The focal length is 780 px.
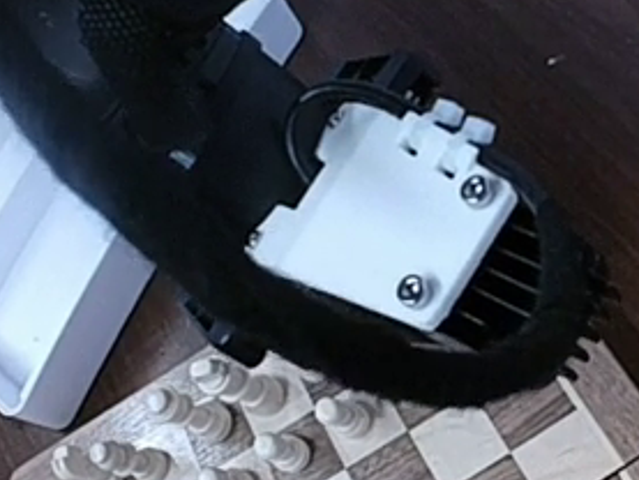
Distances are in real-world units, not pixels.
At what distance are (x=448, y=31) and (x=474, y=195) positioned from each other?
0.268 meters

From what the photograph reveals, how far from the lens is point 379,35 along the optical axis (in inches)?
16.79

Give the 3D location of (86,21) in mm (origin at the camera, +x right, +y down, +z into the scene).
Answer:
(-47, -42, 148)

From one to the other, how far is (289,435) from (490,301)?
183 millimetres

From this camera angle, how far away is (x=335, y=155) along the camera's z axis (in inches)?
7.87

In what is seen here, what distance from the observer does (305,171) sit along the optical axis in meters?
0.210

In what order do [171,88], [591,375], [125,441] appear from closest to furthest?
[171,88], [591,375], [125,441]

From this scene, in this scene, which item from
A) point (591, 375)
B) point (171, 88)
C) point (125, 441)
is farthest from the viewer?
point (125, 441)

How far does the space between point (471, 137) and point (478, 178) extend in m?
0.013

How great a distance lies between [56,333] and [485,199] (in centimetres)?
28.3

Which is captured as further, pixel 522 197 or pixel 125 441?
pixel 125 441

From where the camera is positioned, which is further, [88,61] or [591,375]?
[591,375]

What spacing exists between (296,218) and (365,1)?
0.277 m

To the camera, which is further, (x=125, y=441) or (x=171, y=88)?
(x=125, y=441)

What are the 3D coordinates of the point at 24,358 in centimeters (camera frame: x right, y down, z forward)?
(-17.4, 7.0, 43.7)

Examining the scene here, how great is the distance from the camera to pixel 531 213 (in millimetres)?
162

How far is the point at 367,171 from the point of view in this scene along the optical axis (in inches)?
7.38

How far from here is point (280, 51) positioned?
436mm

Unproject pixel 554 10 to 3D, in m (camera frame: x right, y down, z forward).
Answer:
(0.122, -0.121, 0.387)

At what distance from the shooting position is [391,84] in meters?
0.217

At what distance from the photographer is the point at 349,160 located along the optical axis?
19.3 centimetres

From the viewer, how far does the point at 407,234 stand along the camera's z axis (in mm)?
173

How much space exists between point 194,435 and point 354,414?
0.079m
